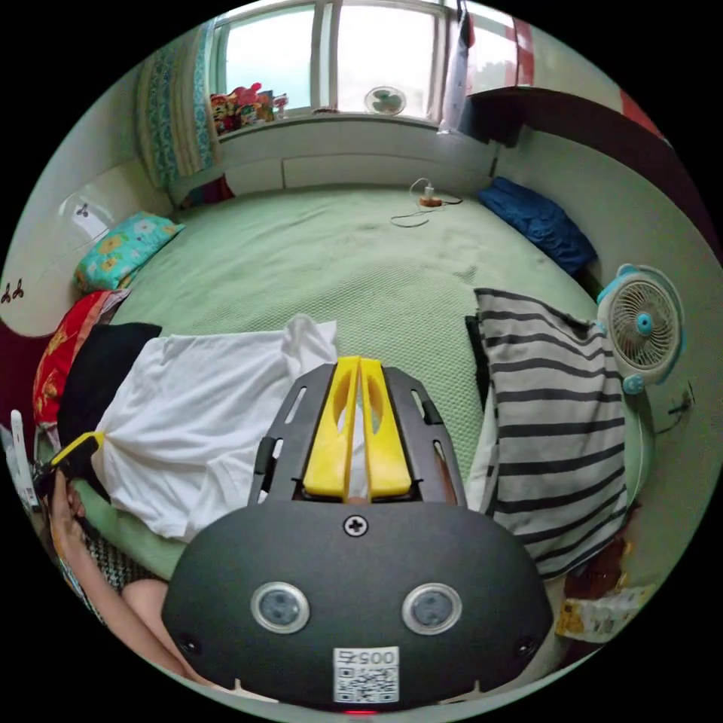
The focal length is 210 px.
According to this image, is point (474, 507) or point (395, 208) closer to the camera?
point (474, 507)

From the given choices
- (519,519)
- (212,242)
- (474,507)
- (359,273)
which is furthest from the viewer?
(212,242)

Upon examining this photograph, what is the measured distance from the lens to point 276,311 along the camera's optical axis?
17.88 inches

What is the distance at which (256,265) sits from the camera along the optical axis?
0.569 meters

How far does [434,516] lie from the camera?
0.152 ft

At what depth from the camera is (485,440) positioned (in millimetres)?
281

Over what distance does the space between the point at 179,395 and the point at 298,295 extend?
348 mm

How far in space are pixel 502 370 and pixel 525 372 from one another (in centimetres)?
3.4

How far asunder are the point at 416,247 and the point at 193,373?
75.2 centimetres

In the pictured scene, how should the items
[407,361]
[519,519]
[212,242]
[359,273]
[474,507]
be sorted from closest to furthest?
[519,519], [474,507], [407,361], [359,273], [212,242]

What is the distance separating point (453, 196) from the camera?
115.3 centimetres

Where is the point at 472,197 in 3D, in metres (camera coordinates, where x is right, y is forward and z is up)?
(0.887, 1.244, 1.352)

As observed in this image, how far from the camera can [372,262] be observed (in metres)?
0.574

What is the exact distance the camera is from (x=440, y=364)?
0.396 m

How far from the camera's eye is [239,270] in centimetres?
55.5

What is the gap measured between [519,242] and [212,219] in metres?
1.756

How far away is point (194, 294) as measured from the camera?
0.498 metres

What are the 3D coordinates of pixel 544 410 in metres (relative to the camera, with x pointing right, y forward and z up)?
(0.235, 0.208, -0.058)

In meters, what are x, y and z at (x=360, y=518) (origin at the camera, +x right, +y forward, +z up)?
(-0.001, 0.047, -0.040)

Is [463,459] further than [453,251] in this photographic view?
No

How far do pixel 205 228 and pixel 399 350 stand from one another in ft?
4.114

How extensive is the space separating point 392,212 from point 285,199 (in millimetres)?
660
